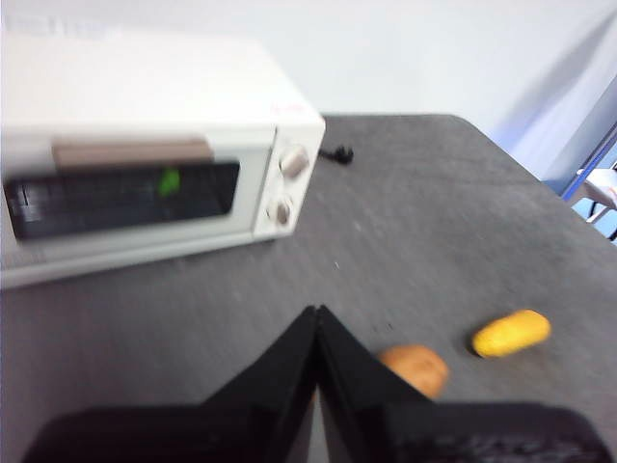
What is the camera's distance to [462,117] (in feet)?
3.950

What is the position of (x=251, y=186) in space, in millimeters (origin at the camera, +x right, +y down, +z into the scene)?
(-77, -54, 520)

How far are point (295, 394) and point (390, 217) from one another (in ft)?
2.250

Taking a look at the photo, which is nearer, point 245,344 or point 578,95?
point 245,344

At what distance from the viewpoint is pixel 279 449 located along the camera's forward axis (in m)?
0.075

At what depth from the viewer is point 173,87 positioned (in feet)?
1.506

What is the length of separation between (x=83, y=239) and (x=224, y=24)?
1.525 ft

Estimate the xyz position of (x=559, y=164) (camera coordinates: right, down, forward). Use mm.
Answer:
(933, -260, 1687)

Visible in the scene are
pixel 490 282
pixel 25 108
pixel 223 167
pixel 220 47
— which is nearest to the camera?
pixel 25 108

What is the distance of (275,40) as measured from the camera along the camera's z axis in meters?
0.803

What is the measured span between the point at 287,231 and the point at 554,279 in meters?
0.480

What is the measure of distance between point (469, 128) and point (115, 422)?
1.183 m

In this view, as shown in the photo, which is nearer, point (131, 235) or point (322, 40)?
point (131, 235)

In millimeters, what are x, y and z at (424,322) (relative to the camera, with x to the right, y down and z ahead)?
(149, 124, 600)

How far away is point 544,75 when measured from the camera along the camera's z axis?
1.244 metres

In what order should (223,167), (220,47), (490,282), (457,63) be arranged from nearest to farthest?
(223,167), (220,47), (490,282), (457,63)

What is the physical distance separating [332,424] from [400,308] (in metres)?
0.525

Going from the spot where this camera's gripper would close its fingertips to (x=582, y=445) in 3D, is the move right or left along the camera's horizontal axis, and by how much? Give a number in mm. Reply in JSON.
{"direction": "right", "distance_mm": 30}

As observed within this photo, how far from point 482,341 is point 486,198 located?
41.1 cm

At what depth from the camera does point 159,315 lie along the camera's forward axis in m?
0.496

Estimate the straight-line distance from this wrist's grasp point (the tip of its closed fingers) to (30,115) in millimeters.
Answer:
361

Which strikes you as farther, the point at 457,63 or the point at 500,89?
the point at 500,89

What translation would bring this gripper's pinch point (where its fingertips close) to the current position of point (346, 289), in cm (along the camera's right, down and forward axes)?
(4.1, 5.0, 48.1)

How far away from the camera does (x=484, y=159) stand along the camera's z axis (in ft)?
3.348

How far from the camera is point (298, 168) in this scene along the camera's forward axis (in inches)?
20.38

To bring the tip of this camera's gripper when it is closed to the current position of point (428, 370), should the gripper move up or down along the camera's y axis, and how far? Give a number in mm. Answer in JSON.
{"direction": "down", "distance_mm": 120}

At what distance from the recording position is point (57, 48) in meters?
0.453
